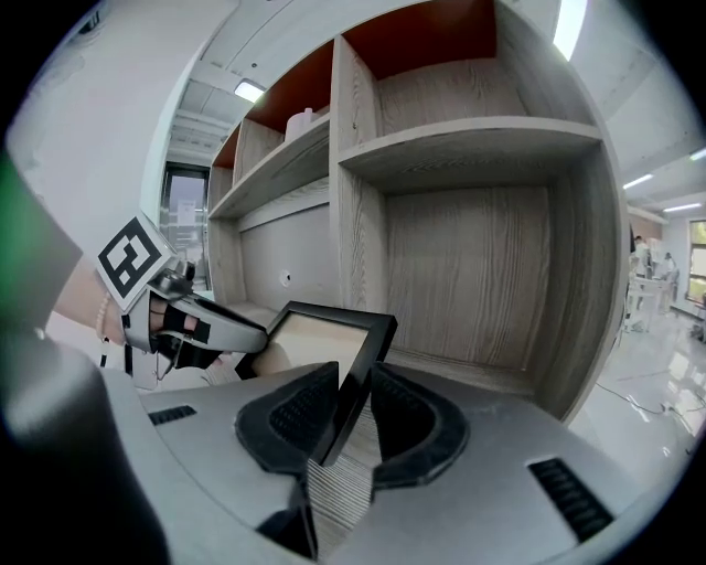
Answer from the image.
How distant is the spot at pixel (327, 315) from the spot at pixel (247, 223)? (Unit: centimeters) That's roughly 57.0cm.
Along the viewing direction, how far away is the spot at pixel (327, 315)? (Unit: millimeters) Maybe 147mm.
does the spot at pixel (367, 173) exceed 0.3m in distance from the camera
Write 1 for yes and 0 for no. 0
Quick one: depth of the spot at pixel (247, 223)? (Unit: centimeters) Depth: 51.8cm.
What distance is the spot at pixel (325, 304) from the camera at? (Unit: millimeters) Approximately 375mm.
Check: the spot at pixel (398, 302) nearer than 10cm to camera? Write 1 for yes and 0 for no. 0
